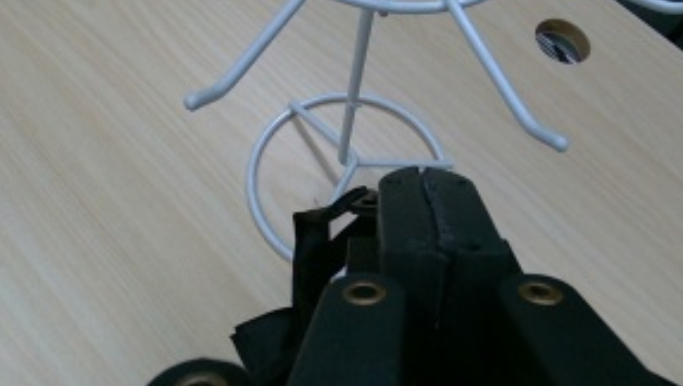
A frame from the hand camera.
I'm wondering how far the surface at 234,284 is from the stand at 360,72. Measure in inches. Digits only. 6
The stand at 360,72 is how far from the camera? Measure in inches. Digits only. 10
Which is at a greater distance from the camera, the surface at 484,63 or the surface at 336,22? surface at 336,22
